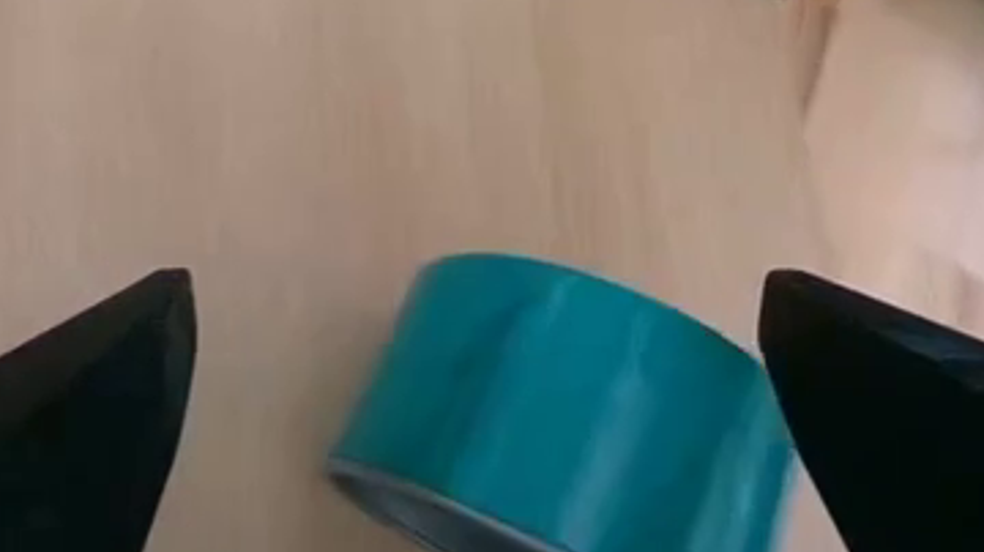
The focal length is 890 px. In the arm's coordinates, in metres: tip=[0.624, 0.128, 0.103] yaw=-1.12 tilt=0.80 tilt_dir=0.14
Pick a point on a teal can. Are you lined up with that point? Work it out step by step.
Teal can: at (564, 433)
Where the gripper would land, going straight down: (452, 323)
Offset right in the picture: about 0.010 m
Offset up in the picture: about -0.015 m
Picture right, in the arm's axes = (cos(yaw), sin(yaw)) = (cos(-1.12), sin(-1.12)) = (0.436, -0.900)
Picture up, in the arm's axes = (-sin(yaw), cos(yaw)) = (0.900, 0.436)
Move = offset right * picture right + offset up * picture up = 0.010 * (0.436, -0.900) + (-0.015) * (0.900, 0.436) = (-0.009, -0.016) m
New position = tip + move = (0.624, 0.128) + (-0.009, -0.016) = (0.615, 0.112) m
Distance to move = sqrt((-0.009)^2 + (-0.016)^2) = 0.018 m
Lined up (within 0.02 m)? 0.018 < 0.02, so yes
